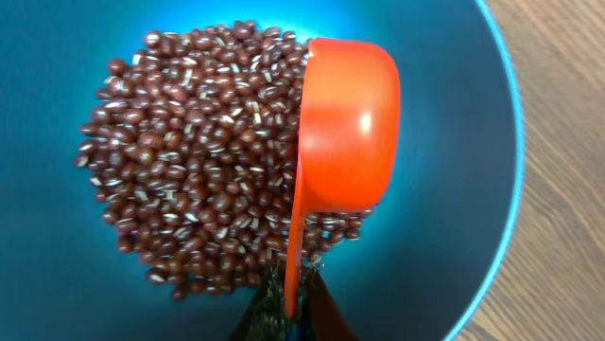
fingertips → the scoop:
55 millimeters
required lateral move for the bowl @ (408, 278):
Right
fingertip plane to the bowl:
14 millimeters
